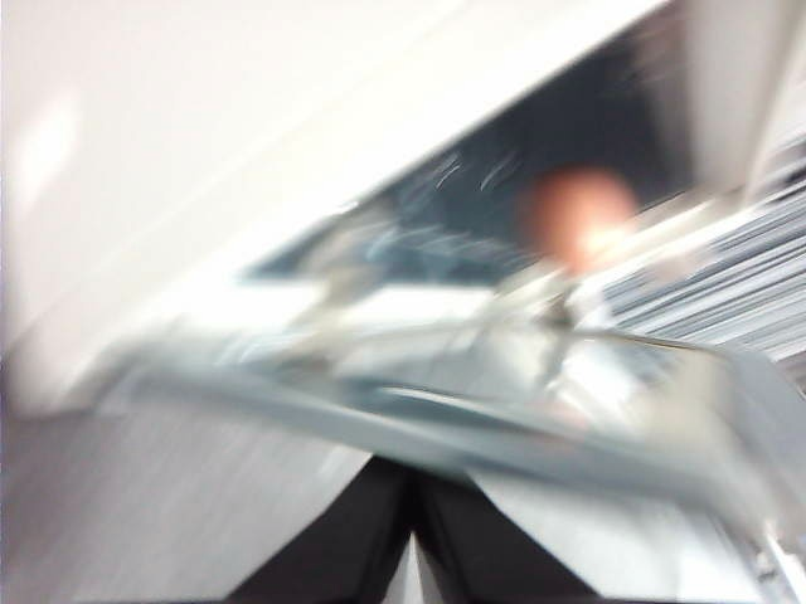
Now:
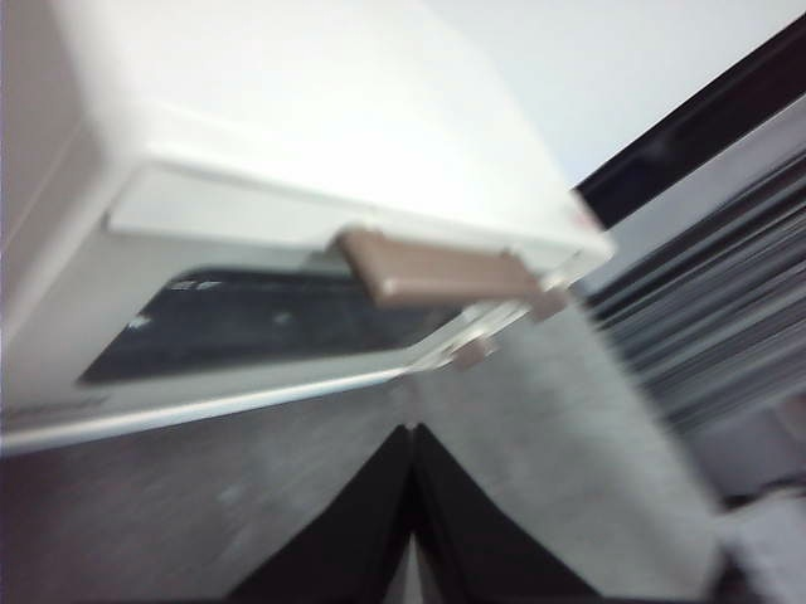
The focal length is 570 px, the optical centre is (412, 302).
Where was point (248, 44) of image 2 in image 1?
out of view
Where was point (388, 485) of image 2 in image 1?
on the gripper
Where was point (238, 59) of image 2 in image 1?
out of view
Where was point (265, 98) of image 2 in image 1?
out of view
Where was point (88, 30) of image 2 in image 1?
out of view
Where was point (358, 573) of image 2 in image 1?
on the gripper
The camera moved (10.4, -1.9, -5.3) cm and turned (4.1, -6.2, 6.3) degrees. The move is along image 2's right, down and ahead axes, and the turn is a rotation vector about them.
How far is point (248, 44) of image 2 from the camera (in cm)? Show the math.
In image 1: out of view, so can't triangulate
Estimated depth ≈ 17.7 cm
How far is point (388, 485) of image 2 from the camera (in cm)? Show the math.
In image 1: it moves with the camera, so can't triangulate
Estimated depth ≈ 9.3 cm
